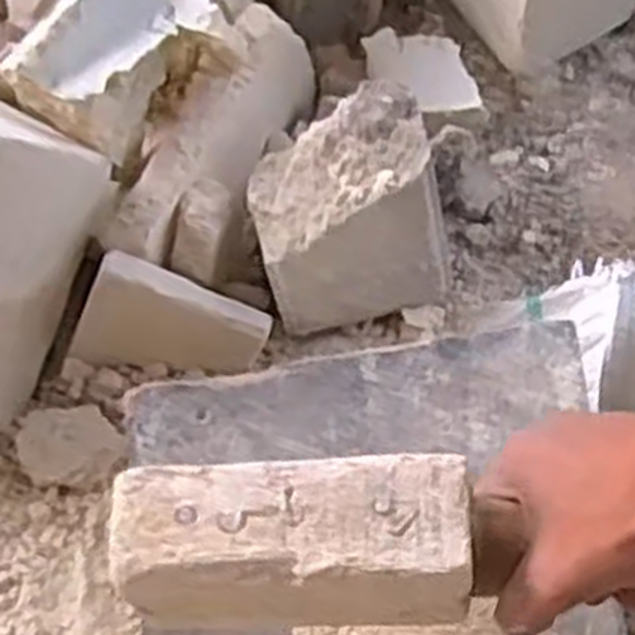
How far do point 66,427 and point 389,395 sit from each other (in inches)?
7.57

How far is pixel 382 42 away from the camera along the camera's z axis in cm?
72.3

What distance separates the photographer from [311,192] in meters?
0.642

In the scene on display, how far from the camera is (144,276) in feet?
2.123

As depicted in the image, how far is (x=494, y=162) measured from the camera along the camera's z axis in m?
0.726

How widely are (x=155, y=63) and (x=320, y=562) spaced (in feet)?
1.172

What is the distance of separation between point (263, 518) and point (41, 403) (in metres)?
0.305

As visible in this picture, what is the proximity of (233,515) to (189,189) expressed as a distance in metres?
0.283

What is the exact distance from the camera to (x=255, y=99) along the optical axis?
690 mm

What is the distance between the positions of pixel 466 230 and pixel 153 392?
0.228 metres

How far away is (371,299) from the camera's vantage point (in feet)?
2.178

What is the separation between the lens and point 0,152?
1.965ft

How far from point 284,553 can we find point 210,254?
0.920 ft

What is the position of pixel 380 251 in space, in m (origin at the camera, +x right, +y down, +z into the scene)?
(0.037, -0.037, 0.648)

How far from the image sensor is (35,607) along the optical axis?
1.991 ft

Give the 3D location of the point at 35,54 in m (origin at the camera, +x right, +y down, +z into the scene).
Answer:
(-0.146, -0.137, 0.638)

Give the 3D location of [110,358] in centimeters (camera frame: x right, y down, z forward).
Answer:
(-11.9, 2.5, 68.1)

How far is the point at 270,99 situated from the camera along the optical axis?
2.322ft
